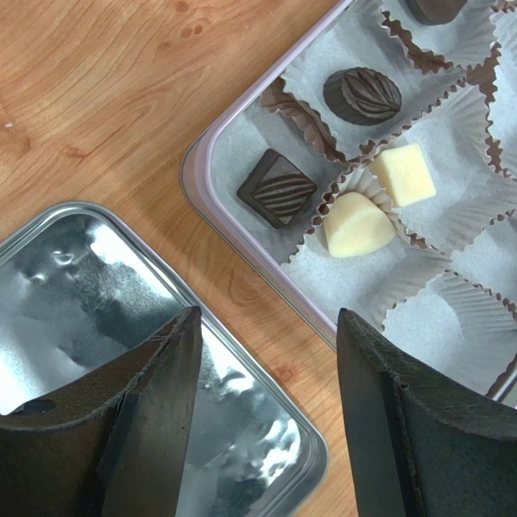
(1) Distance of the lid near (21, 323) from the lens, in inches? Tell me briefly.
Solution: It's roughly 7.7 inches from the lens.
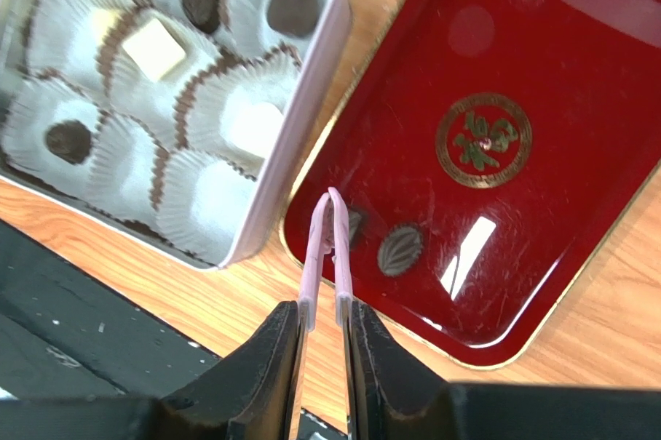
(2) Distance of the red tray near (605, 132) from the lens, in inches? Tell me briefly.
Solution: It's roughly 10.5 inches from the lens.
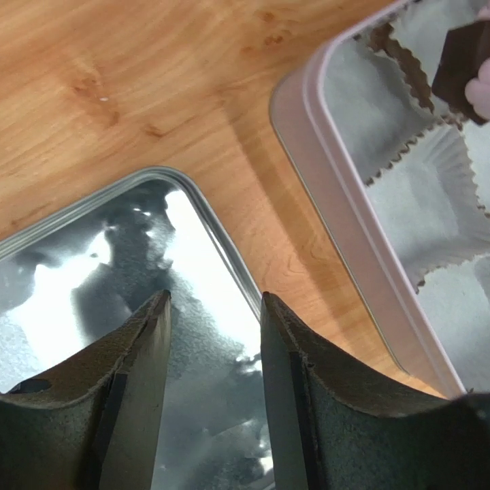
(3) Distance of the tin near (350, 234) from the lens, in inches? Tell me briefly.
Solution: It's roughly 7.7 inches from the lens.
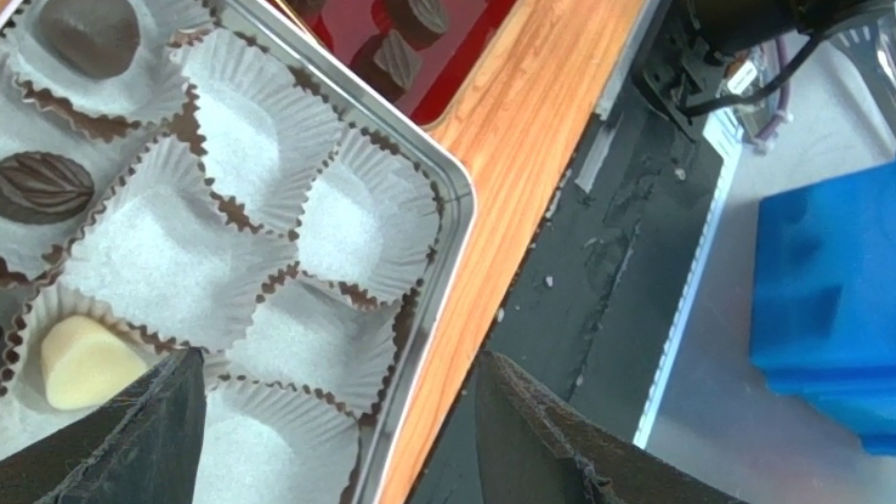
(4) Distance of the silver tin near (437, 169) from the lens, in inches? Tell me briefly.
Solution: It's roughly 13.2 inches from the lens.
